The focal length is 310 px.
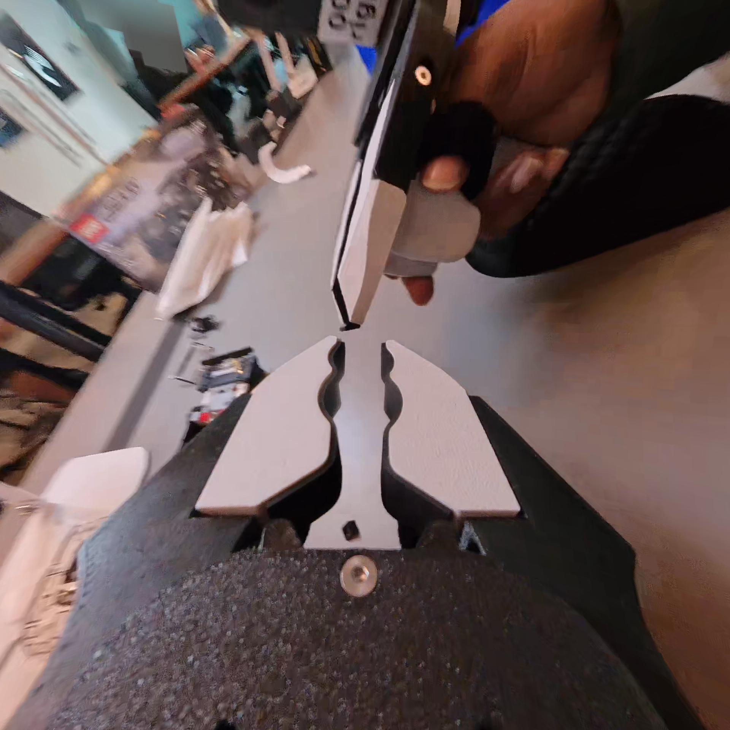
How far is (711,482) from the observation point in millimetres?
131

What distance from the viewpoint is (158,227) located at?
1.608 ft

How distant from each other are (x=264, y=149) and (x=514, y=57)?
540 mm

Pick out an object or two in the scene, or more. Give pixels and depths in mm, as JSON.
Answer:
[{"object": "blurred cardboard Lego box", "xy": [130, 221], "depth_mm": 461}, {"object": "tiny black brick", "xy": [350, 529], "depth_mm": 184}]

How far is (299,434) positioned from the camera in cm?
8.0

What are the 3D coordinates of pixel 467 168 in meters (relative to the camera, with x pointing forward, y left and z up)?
(0.124, -0.042, 0.080)

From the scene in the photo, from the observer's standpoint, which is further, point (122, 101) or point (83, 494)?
point (122, 101)

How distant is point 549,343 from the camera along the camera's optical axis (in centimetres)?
19.2

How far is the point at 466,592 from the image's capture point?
0.156 feet

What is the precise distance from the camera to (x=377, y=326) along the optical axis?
0.866 feet

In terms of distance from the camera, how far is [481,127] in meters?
0.120

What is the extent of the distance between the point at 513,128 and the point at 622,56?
54 mm

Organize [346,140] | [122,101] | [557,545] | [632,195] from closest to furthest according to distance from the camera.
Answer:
1. [557,545]
2. [632,195]
3. [346,140]
4. [122,101]

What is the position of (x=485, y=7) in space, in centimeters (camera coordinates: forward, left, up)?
(42.6, -16.8, 49.6)

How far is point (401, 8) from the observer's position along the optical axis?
11.6 centimetres

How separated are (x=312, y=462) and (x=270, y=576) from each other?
0.026 m

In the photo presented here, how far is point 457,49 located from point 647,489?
0.209m

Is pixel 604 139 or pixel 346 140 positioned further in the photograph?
pixel 346 140
